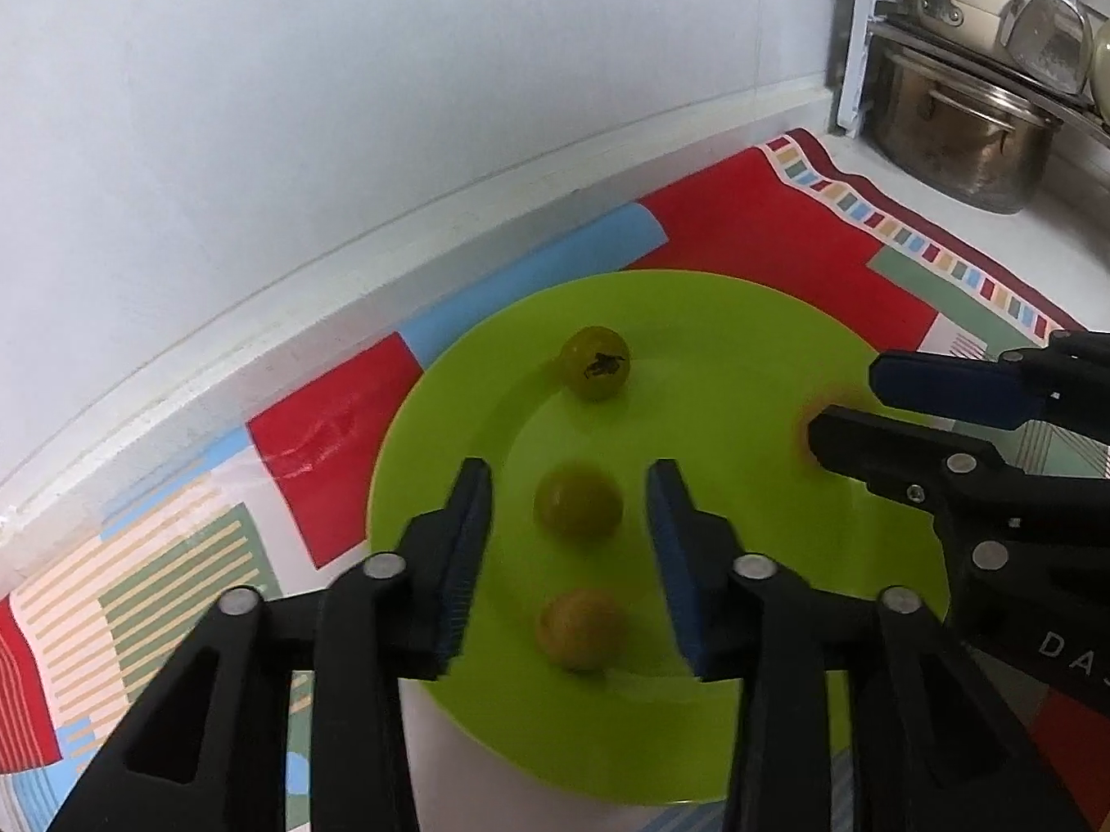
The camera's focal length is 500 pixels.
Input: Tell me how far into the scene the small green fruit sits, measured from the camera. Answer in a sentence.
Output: The small green fruit has a depth from the camera of 6 inches.
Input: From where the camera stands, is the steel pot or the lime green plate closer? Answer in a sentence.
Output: Looking at the steel pot and the lime green plate, what sits nearer the lens is the lime green plate.
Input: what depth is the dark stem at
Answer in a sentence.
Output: Measured from the camera, the dark stem is 8 inches away.
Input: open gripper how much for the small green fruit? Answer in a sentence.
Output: To grasp the small green fruit, the gripper must open about 1 inch.
